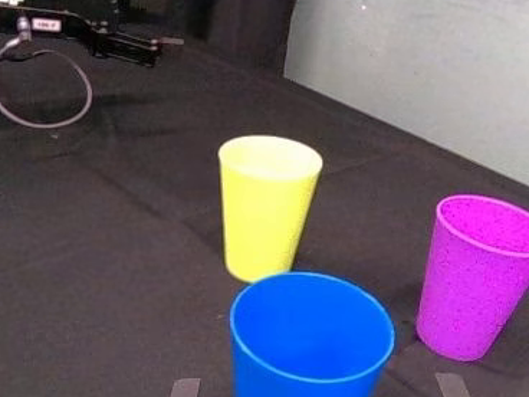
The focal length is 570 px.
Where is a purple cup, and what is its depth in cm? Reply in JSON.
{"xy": [488, 249], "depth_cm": 28.2}
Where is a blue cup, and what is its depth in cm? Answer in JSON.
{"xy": [312, 338], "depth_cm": 25.9}
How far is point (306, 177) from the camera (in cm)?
33.0
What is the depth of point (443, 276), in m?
0.31
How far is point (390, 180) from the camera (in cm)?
53.6
